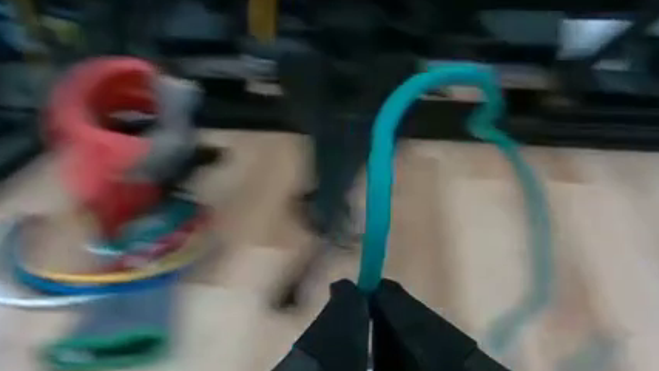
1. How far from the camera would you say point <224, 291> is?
35.4 cm
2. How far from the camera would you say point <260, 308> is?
33.7 cm
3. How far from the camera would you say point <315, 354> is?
6.9 cm
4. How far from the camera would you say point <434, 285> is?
35.8 cm
